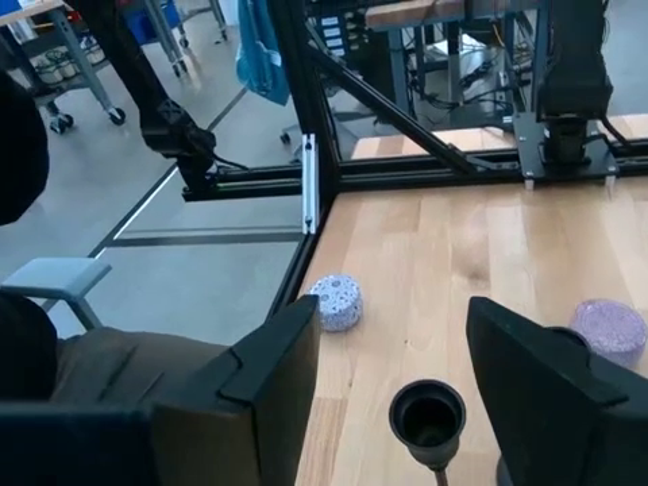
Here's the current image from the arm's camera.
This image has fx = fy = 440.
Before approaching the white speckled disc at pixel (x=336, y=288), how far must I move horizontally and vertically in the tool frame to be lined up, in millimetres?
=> Go 34 mm left and 167 mm down.
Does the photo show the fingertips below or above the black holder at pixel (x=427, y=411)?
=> In the photo, the fingertips are above the black holder at pixel (x=427, y=411).
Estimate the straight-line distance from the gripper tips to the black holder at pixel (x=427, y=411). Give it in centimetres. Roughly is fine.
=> Around 10 cm, I'd say.
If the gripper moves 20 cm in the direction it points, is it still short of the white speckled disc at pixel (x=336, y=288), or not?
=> Yes.
